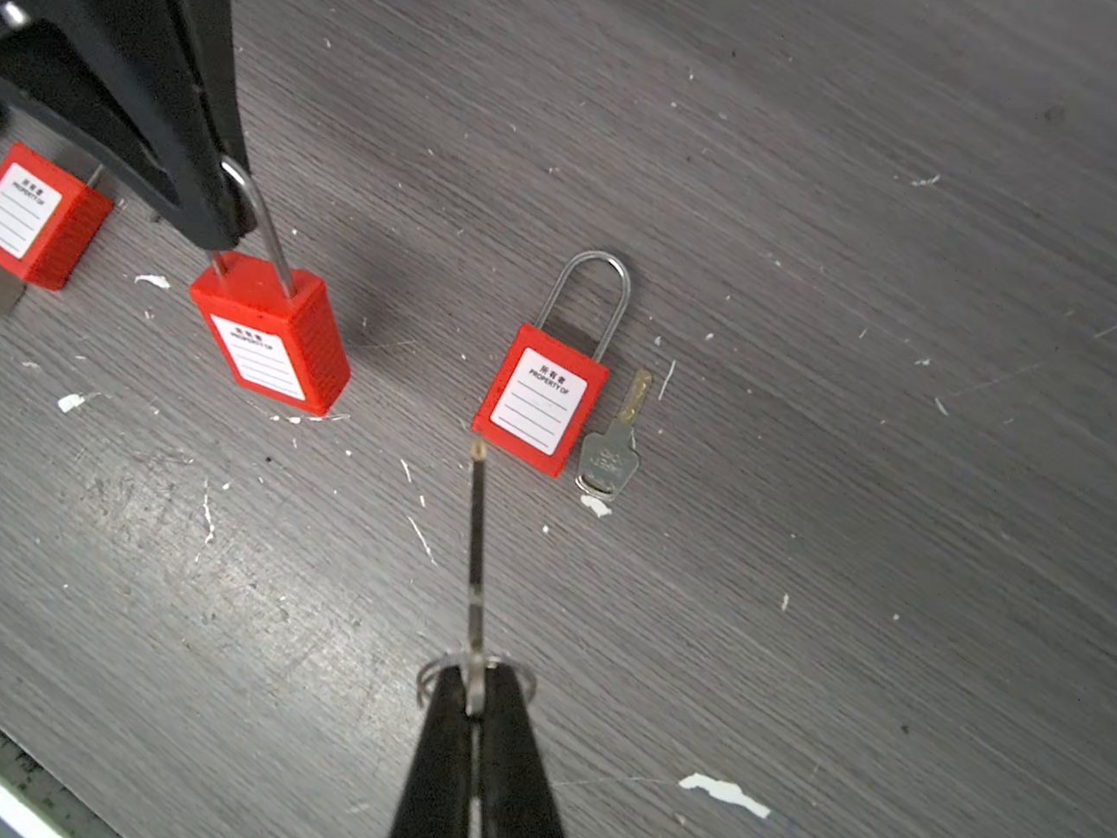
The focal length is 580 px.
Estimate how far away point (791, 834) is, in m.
0.223
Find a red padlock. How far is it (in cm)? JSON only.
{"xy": [544, 393], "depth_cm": 22.5}
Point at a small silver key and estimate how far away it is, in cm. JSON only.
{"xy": [608, 466], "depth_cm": 23.9}
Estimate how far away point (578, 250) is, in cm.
25.2
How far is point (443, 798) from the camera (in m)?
0.068
